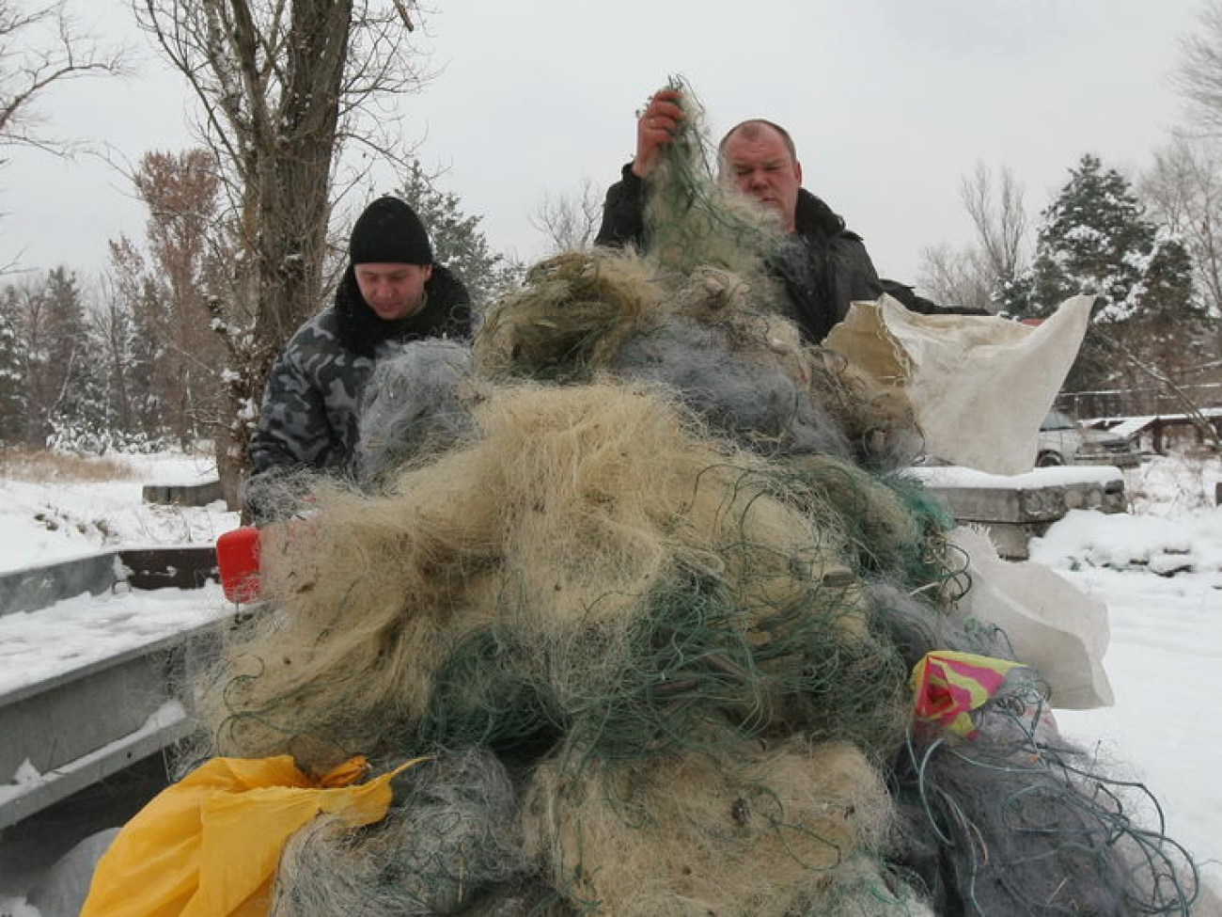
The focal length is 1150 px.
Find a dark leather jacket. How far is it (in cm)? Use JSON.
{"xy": [797, 265], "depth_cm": 276.2}
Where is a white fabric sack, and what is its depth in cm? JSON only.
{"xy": [968, 374], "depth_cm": 239.9}
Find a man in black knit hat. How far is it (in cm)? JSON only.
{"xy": [352, 345], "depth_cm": 301.8}
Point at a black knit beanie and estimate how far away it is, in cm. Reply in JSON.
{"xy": [390, 235], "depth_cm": 295.7}
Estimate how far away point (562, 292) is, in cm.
206.8
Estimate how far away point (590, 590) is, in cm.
167.1
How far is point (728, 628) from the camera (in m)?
1.651
